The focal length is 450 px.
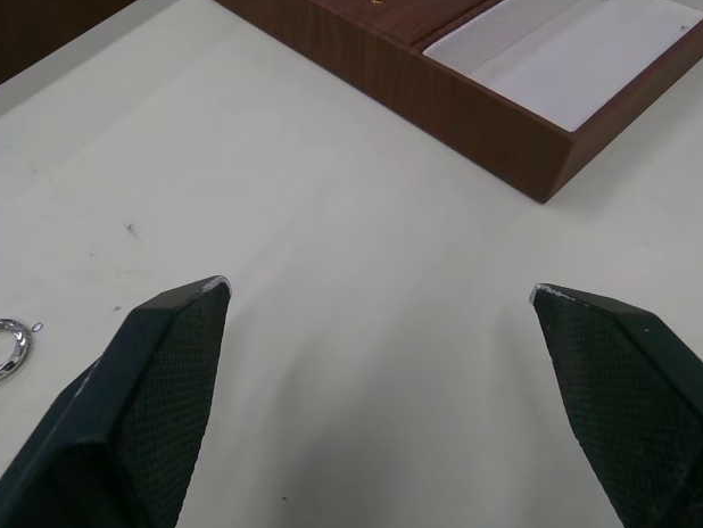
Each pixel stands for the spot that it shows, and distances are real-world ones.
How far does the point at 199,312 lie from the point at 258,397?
37 mm

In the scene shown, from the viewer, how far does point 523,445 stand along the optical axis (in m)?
0.103

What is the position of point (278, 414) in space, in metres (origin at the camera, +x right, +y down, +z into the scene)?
(-0.018, 0.037, 0.110)

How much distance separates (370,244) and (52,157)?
0.125 m

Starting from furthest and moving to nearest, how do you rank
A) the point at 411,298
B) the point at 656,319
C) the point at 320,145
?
the point at 320,145 → the point at 411,298 → the point at 656,319

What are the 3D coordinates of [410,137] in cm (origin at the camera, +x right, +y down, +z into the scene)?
(2.2, -4.7, 16.4)

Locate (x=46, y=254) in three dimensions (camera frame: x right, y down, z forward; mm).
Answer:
(-97, -3, 139)

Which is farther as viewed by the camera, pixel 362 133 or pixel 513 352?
pixel 362 133

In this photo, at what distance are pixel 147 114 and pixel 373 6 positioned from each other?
0.319ft

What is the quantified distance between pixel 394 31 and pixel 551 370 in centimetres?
12.3

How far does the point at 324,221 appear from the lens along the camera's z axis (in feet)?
0.464

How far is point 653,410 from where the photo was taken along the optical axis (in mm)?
65

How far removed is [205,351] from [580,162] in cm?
12.7

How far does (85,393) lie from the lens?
0.058 meters

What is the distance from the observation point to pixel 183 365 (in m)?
0.074

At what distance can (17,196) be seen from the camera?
15.3 cm

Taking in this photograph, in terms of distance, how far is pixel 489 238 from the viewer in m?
0.138

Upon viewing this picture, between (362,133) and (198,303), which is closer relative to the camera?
(198,303)

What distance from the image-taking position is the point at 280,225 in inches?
5.54

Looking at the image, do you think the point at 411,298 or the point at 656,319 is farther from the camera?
the point at 411,298

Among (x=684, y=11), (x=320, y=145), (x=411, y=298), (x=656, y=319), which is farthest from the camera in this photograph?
(x=684, y=11)

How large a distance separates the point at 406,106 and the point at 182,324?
0.408 feet

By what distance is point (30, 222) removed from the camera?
146mm
